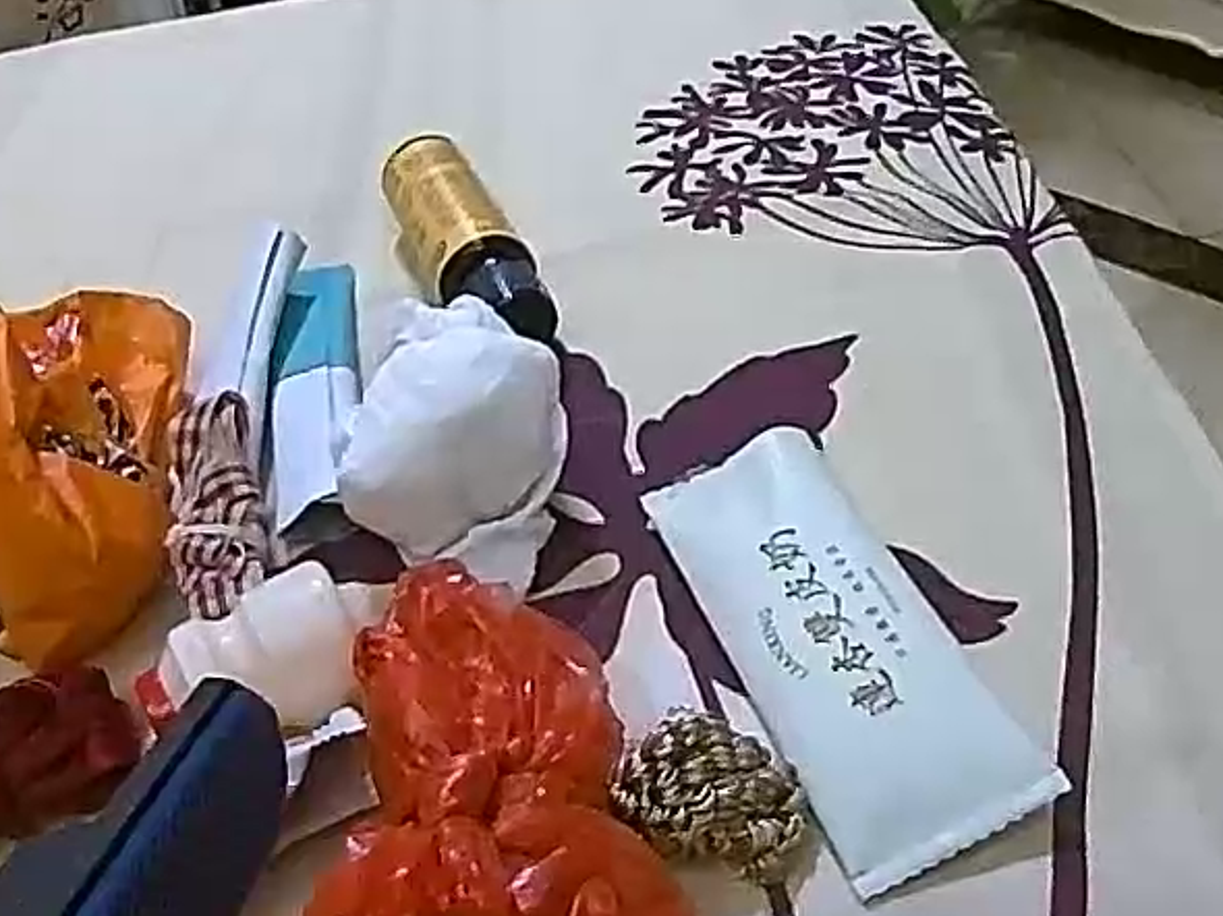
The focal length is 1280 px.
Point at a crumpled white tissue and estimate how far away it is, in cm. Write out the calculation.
Location: (459, 432)
Opposite edges: (391, 543), (525, 336)
Span in pixels = sqrt((525 - 391)^2 + (543 - 336)^2) = 247 px
Actual span: about 4.5 cm
Distance from the camera = focal length * actual span / span in pixels = 1280 * 4.5 / 247 = 23.3 cm
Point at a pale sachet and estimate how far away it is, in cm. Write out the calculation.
Location: (852, 660)
Opposite edges: (753, 707), (929, 609)
Span in pixels = sqrt((929 - 753)^2 + (707 - 609)^2) = 201 px
Actual span: about 3.3 cm
Distance from the camera = focal length * actual span / span in pixels = 1280 * 3.3 / 201 = 21.0 cm
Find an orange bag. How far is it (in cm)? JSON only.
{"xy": [54, 463], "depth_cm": 20.4}
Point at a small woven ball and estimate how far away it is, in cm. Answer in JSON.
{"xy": [712, 794], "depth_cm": 17.8}
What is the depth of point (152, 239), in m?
0.315
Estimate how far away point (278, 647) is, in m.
0.188
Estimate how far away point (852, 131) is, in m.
0.347
